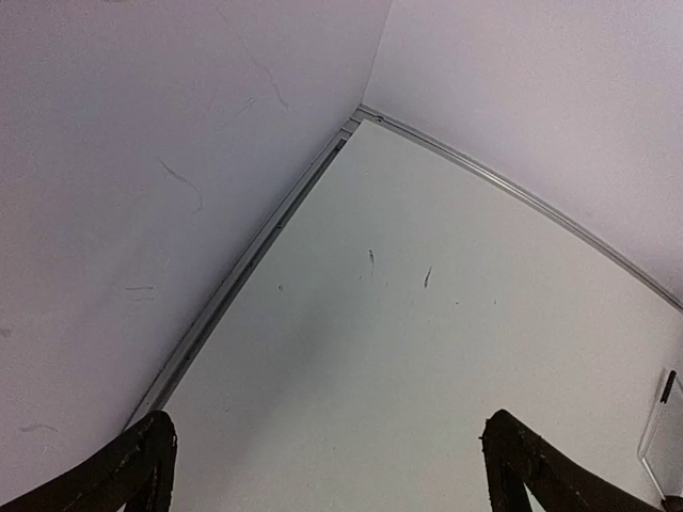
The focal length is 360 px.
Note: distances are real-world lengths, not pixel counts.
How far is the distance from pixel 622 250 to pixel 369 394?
499 millimetres

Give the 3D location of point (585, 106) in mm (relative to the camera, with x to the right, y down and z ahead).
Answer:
(324, -184, 363)

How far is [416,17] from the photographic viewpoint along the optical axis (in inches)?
15.41

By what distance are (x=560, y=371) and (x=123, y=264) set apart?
0.424 metres

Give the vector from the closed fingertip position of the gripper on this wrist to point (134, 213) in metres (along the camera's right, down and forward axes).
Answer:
(-0.104, -0.070, 0.078)

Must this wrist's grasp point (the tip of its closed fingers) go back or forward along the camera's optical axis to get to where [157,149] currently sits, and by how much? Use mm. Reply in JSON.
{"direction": "forward", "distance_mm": 71}

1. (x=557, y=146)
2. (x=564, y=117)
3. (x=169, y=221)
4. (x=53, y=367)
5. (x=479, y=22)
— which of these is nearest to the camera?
(x=53, y=367)

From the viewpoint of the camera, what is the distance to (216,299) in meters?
0.331

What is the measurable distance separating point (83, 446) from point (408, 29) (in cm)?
55.8

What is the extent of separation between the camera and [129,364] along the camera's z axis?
229 millimetres

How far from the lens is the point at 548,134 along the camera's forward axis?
1.385ft

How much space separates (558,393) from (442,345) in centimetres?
15.4

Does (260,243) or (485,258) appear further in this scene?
(485,258)

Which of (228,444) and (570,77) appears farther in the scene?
(570,77)

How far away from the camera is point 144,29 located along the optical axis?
0.113 m

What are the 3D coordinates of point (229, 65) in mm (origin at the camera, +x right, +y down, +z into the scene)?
(-58, -105, 183)

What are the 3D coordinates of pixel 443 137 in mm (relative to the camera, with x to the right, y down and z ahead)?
(167, -169, 511)

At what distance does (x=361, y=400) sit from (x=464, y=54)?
42.1 cm

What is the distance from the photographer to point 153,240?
0.653 feet

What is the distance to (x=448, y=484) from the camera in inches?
10.40

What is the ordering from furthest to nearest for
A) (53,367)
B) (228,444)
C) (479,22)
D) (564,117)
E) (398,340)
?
(564,117), (479,22), (398,340), (228,444), (53,367)

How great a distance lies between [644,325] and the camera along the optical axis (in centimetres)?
39.0

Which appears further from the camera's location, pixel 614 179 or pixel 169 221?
pixel 614 179

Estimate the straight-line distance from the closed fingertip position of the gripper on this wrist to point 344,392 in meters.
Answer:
0.216

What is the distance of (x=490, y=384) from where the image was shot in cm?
31.9

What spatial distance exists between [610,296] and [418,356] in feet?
1.063

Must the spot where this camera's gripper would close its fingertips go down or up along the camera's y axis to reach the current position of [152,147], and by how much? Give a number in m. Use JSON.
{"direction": "up", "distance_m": 0.102}
